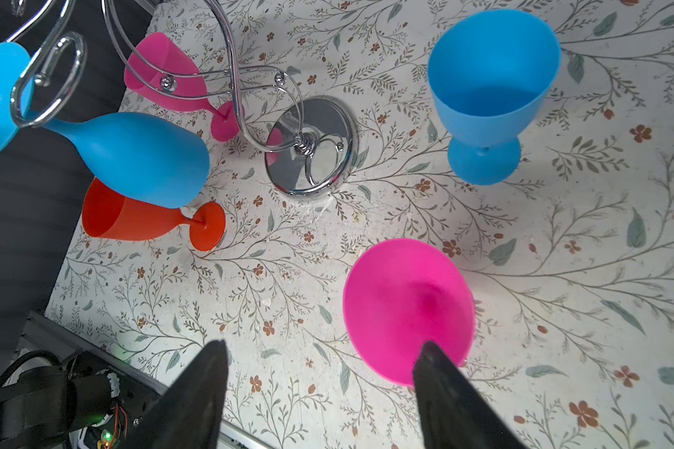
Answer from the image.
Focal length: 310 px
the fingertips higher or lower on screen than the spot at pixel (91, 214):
lower
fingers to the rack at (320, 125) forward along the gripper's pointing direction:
376 mm
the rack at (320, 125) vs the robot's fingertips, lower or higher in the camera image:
higher
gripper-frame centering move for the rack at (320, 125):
9 mm to the left, 46 mm down
